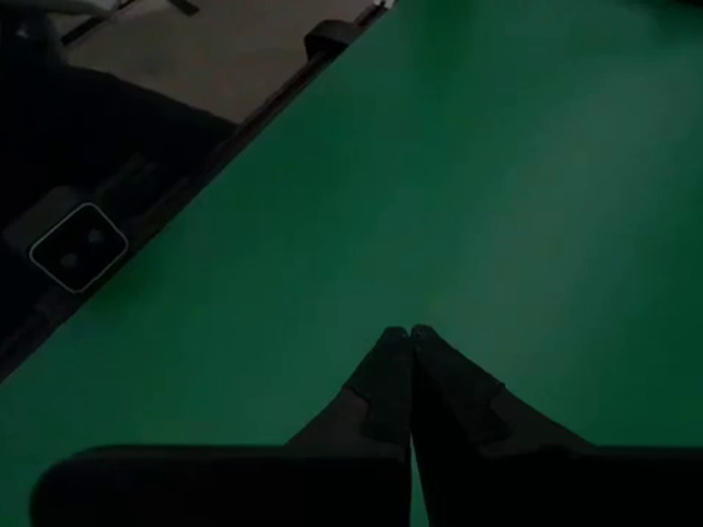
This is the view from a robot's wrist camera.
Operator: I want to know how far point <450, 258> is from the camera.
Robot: Point <450, 258> sits about 26.9 centimetres away.
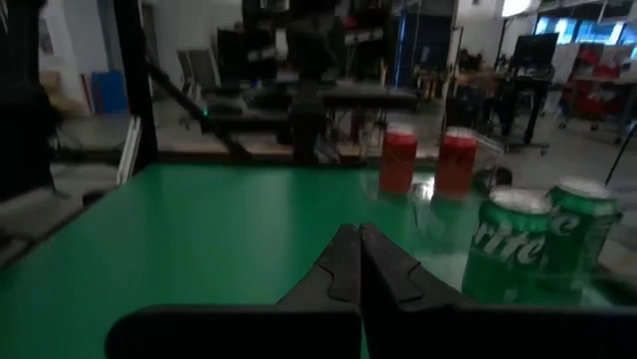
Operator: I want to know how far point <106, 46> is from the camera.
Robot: Point <106, 46> sits about 434.9 centimetres away.
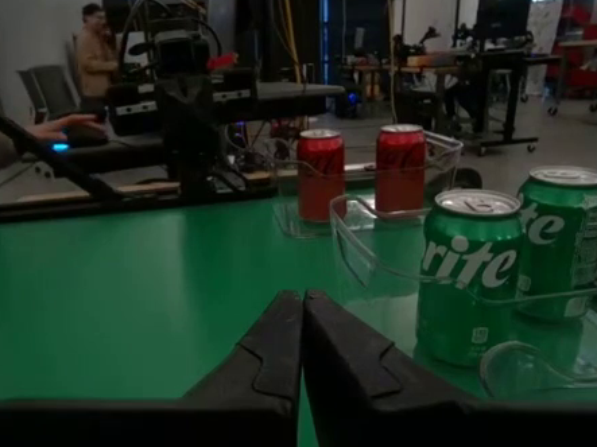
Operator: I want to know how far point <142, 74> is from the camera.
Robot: Point <142, 74> sits about 54.1 centimetres away.
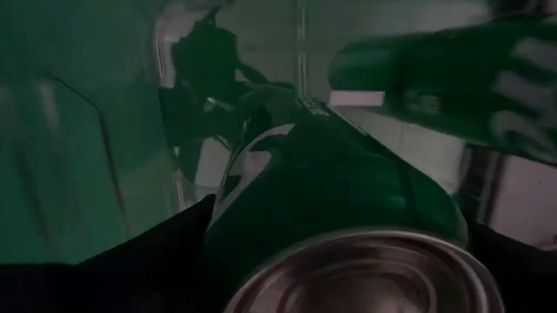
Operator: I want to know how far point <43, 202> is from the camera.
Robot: Point <43, 202> sits about 16.3 centimetres away.
